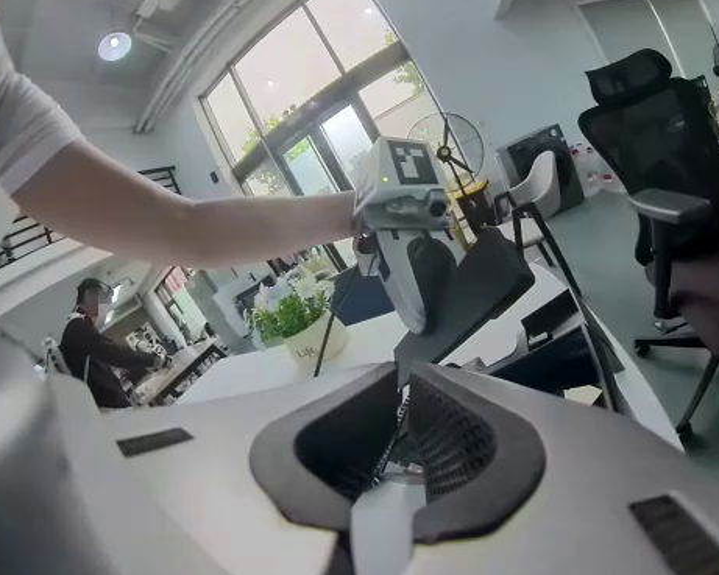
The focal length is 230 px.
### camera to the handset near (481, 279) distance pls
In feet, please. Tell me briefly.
Estimated at 0.4 feet.

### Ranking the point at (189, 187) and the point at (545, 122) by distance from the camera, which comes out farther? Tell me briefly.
the point at (189, 187)

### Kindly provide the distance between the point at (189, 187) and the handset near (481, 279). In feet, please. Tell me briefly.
17.6 feet or so.

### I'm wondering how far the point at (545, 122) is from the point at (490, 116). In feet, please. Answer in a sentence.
I'd say 2.3 feet.

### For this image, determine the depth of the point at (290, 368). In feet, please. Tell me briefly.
1.8 feet, roughly.

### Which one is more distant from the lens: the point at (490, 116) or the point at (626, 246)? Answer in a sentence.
The point at (490, 116) is further away.

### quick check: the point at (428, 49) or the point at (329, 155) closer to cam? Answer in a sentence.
I'd say the point at (428, 49).

